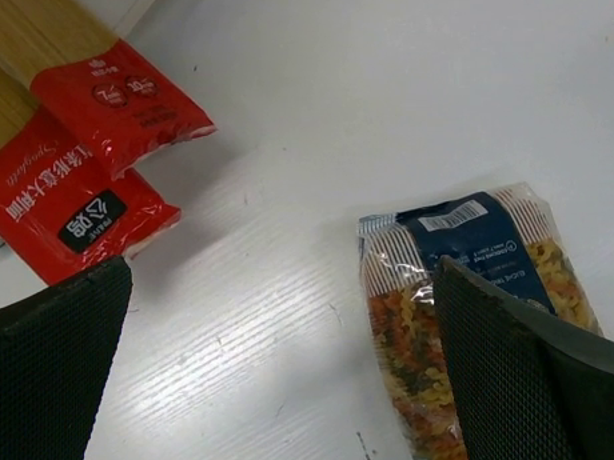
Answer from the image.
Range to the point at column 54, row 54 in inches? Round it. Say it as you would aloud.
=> Twelve inches.
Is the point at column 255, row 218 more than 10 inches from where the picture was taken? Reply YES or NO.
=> YES.
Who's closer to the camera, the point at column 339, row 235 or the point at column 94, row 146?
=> The point at column 94, row 146.
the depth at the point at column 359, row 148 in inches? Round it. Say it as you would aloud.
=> Sixteen inches.
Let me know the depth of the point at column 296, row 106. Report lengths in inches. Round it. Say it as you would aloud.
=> Sixteen inches.
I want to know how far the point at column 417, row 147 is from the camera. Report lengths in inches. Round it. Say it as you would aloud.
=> Sixteen inches.
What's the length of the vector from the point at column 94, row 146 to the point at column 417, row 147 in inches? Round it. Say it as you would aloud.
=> Nine inches.
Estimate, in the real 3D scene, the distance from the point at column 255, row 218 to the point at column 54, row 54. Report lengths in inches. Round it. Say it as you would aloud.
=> Seven inches.
